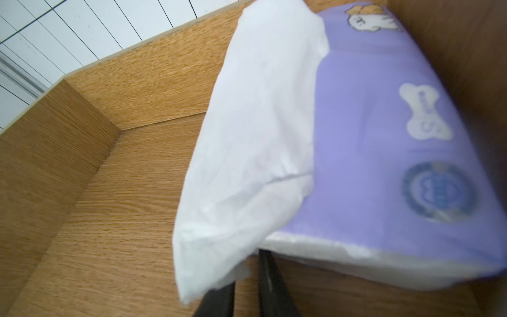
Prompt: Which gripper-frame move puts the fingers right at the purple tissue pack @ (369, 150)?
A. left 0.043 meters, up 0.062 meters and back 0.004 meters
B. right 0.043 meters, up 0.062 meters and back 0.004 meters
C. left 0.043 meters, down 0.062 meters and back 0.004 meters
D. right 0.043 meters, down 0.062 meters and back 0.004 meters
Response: B

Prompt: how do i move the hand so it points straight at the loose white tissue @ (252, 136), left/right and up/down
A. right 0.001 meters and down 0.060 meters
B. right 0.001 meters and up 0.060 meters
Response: B

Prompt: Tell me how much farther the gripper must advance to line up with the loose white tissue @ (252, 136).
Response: 0.013 meters.

